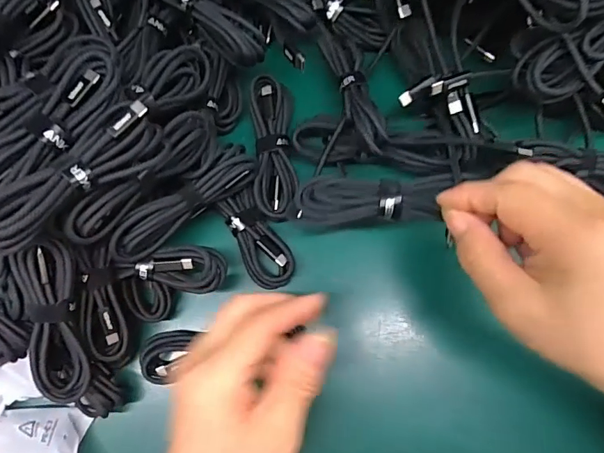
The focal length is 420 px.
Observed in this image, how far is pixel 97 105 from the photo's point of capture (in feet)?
0.77

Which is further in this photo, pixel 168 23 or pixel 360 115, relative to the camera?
pixel 168 23

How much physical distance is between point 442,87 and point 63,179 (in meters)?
0.23

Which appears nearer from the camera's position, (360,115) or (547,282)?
(547,282)

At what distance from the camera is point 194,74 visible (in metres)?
0.30

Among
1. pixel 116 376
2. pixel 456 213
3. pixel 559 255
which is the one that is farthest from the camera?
pixel 116 376

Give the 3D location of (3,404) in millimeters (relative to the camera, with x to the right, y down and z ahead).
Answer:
(-216, 128, 277)

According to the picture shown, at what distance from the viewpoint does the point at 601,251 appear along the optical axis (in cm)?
18.3

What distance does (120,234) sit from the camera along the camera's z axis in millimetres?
250

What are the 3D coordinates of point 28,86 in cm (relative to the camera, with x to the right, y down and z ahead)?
(-16.0, -8.1, 23.6)

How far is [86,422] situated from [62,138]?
0.662 feet

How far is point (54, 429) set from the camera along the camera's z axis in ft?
0.88

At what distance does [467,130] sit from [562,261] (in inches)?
5.23

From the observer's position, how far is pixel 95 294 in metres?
0.26

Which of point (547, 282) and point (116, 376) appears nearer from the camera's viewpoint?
point (547, 282)

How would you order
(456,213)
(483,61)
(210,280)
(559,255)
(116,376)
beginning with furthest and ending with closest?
(483,61) → (116,376) → (210,280) → (456,213) → (559,255)

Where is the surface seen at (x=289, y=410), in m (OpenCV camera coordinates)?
(-0.006, 0.084, 0.189)

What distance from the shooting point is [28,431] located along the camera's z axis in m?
0.26

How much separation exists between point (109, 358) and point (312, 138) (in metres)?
0.22

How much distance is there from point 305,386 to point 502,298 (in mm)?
101

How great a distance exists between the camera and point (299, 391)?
193 mm

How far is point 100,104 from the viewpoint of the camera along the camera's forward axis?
9.32 inches

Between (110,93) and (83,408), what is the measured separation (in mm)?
216
